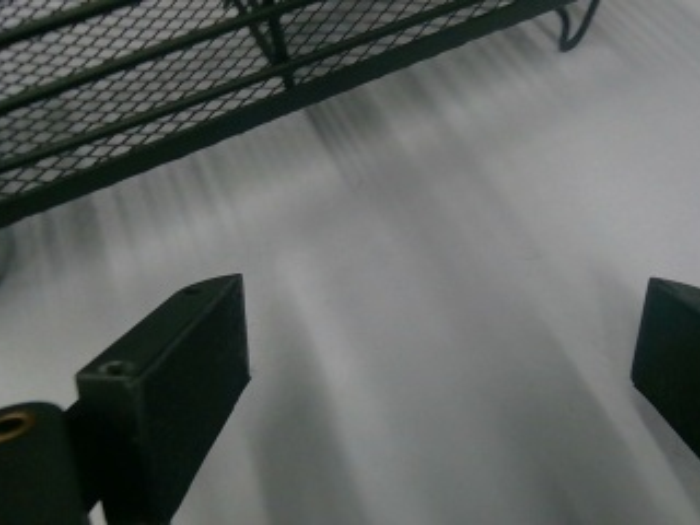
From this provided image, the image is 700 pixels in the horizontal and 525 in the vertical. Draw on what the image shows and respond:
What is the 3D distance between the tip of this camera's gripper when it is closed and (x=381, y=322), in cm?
1.7

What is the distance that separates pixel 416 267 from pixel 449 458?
48 millimetres

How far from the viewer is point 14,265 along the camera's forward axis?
0.457 ft

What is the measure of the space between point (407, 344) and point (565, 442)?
4.2 cm

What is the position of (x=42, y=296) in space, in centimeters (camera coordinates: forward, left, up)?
(13.4, 8.2, -0.9)

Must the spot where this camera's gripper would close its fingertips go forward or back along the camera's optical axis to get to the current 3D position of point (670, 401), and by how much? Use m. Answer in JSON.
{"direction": "back", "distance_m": 0.032}

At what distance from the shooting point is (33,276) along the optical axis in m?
0.137

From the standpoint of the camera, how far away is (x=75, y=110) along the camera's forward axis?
0.537 feet

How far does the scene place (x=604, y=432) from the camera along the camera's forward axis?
103 mm

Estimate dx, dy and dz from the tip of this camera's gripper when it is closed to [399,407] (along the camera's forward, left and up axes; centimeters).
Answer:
(0.0, 0.7, -2.8)

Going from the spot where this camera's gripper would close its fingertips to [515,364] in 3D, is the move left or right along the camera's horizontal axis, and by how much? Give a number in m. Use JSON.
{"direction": "right", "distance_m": 0.021}

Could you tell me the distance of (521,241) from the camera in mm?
127

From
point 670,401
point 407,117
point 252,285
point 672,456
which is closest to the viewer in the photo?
point 670,401

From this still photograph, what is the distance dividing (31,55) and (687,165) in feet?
0.729

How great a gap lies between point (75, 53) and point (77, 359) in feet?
0.382

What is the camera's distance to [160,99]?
0.162m

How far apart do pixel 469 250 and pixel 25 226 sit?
0.127 m

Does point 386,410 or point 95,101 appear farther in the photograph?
point 95,101

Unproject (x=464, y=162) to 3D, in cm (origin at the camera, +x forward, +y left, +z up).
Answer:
(14.1, -3.5, 3.0)

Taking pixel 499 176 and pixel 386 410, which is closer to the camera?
pixel 386 410

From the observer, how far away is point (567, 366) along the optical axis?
4.36 inches

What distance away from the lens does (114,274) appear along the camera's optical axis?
5.34 inches

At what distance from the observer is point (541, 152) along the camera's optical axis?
14.0 centimetres

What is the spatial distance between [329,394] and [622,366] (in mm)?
71

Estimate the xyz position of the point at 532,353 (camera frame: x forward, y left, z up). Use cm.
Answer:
(11.3, -4.5, -2.2)

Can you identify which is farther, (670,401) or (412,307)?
(412,307)

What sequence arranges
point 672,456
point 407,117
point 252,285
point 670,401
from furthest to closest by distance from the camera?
point 407,117 → point 252,285 → point 672,456 → point 670,401
